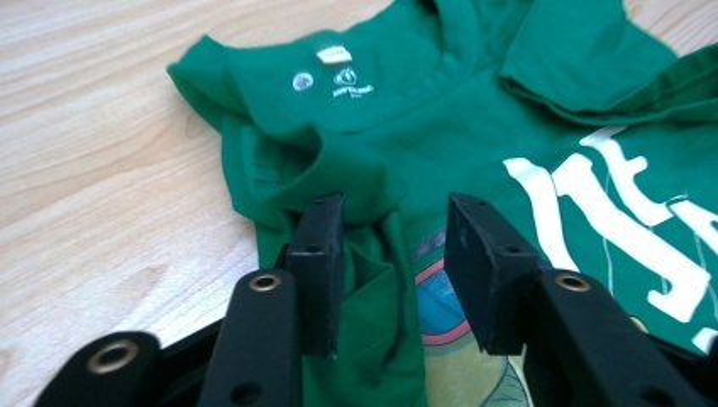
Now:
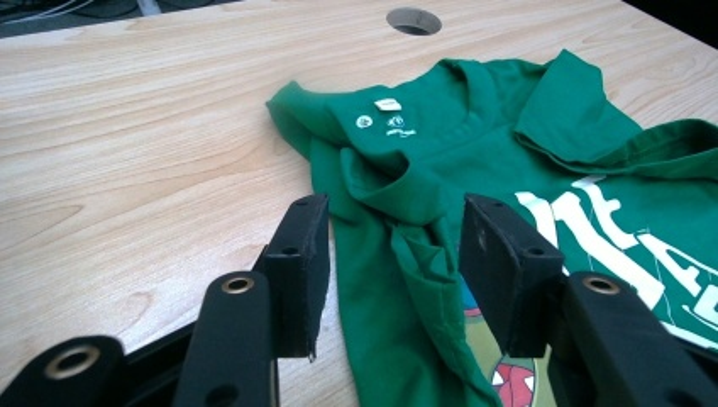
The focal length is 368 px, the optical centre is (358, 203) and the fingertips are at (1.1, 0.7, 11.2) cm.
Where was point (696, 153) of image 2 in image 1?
out of view
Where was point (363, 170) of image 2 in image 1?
[280, 155]
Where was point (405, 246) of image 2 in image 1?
[348, 254]
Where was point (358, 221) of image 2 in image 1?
[280, 226]
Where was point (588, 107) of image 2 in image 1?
[602, 31]
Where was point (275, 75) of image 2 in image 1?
[192, 30]
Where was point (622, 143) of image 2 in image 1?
[650, 78]
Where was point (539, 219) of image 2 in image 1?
[535, 197]
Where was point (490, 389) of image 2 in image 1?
out of view
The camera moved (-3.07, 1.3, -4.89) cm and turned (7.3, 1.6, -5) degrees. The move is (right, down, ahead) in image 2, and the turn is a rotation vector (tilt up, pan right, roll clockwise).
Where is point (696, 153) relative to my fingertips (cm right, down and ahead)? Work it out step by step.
Same point in image 1: out of view, so can't triangulate
Depth by eye ≈ 20.7 cm
Right of the camera ≈ 19.3 cm
Down from the camera ≈ -2.8 cm
From the fingertips = (right, down, depth) - fingertips = (19.3, -2.8, 20.7) - (1.1, 0.7, 11.2) = (18.2, -3.5, 9.5) cm
Would the fingertips close on that exact spot? no
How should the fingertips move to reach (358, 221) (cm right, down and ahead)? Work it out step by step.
Same point in image 1: (280, 226)
Lens distortion: small
Corrected for the turn = (280, 226) rotated by (-7.3, -1.6, 5) degrees = (264, 266)
Disparity in x = 264 - 358 = -94 px
Pixels from centre = 264 - 358 = -94 px
Depth = (focal length * move right - pixels from centre * move ahead) / disparity = (368 * (-3.07) - (-94) * (-4.89)) / (-94) = (-1129.76 - 459.66) / (-94) = -1589.42 / (-94) = 16.9 cm
Right of the camera = (x - centre x) * depth / focal length = (358 - 358) * 16.9 / 368 = 0.0 cm
Down from the camera = (y - centre y) * depth / focal length = (221 - 203) * 16.9 / 368 = 0.8 cm
From the fingertips = (right, down, depth) - fingertips = (0.0, 0.8, 16.9) - (1.1, 0.7, 11.2) = (-1.1, 0.1, 5.7) cm
Would the fingertips close on that exact spot? no
